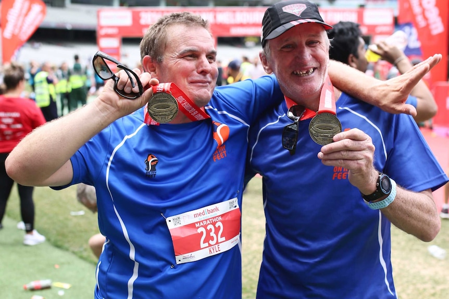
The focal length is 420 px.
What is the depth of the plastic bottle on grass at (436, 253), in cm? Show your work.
Edge pixels: (427, 247), (445, 256)
Real span ≈ 24.3 cm
Apparent span = sqrt((445 - 427)^2 + (256 - 247)^2) = 20 px
Distance from the camera = focal length * real span / apparent span = 420 * 24.3 / 20 = 510.3 cm
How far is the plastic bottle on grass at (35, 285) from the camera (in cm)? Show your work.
Edge pixels: (23, 286), (51, 283)
Real span ≈ 31.1 cm
Apparent span = sqrt((51 - 23)^2 + (286 - 283)^2) = 28 px
Distance from the camera = focal length * real span / apparent span = 420 * 31.1 / 28 = 466.5 cm
